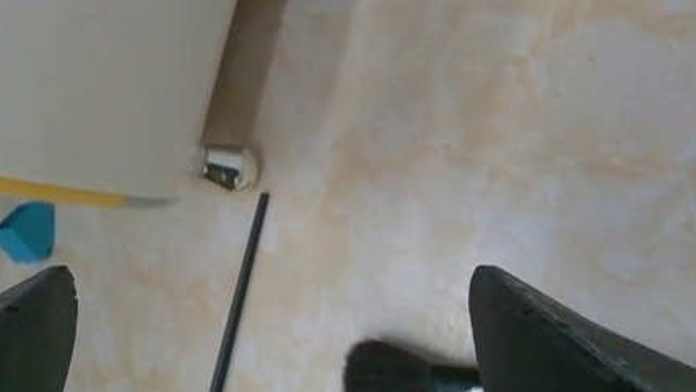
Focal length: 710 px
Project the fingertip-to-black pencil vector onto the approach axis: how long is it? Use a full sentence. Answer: Along the tool axis, the black pencil sits beyond the tool tip by 12.8 cm.
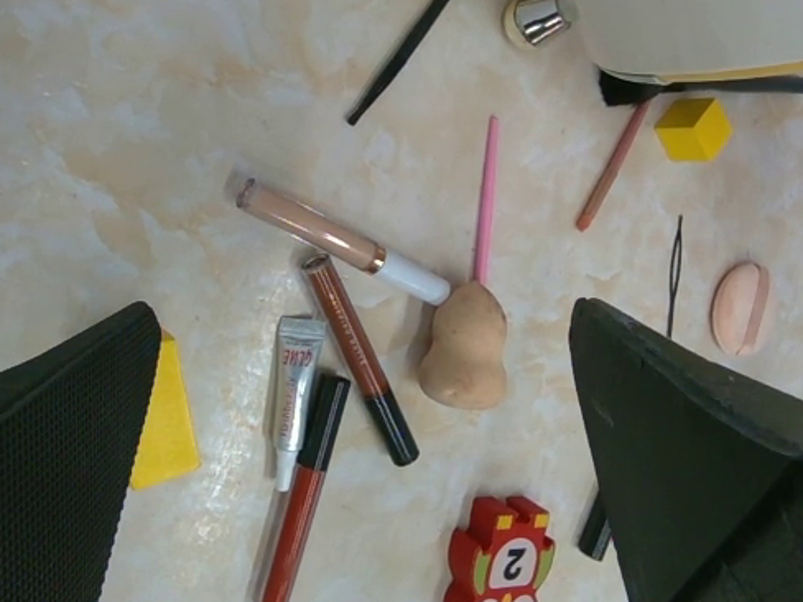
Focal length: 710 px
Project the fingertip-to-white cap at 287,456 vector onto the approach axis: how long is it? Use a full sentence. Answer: Along the tool axis, the white cap at 287,456 sits beyond the tool tip by 3.4 cm.
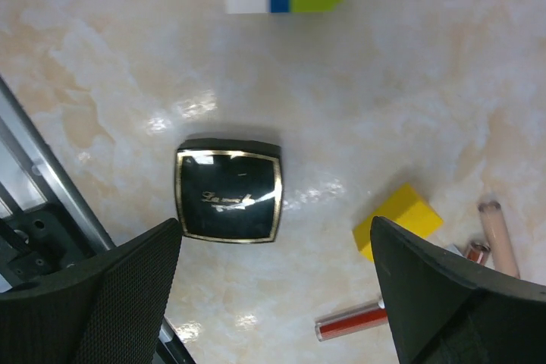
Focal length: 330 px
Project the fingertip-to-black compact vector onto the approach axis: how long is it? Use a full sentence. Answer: Along the tool axis, the black compact sits beyond the tool tip by 4.2 cm.
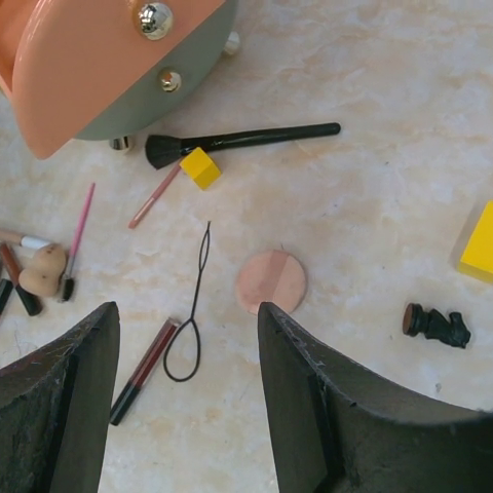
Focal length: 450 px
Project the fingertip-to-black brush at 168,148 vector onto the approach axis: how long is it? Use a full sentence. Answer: Along the tool axis, the black brush at 168,148 sits beyond the tool tip by 28.5 cm.
